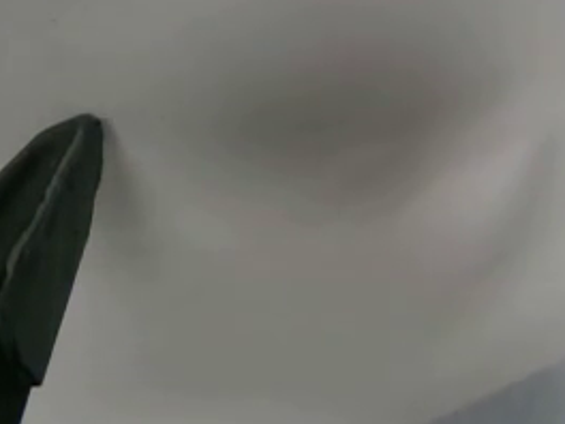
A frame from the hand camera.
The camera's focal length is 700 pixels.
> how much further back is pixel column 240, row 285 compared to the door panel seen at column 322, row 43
The additional distance from the camera to pixel column 240, row 285, beyond the door panel seen at column 322, row 43, is 7.4 centimetres.
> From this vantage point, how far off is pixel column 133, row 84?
Pixel column 133, row 84 appears at a camera distance of 12.7 centimetres.
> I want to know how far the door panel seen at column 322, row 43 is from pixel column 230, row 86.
The estimated distance from pixel column 230, row 86 to the door panel seen at column 322, row 43 is 2.0 centimetres.
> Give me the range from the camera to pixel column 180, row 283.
Along the camera's viewing axis, pixel column 180, row 283 is 19.5 centimetres out.
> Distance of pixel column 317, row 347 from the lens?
From where the picture was taken, pixel column 317, row 347 is about 26.9 centimetres away.
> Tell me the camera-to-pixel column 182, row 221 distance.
The range from the camera to pixel column 182, row 221 is 17.0 centimetres.
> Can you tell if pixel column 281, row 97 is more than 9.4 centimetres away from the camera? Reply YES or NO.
YES
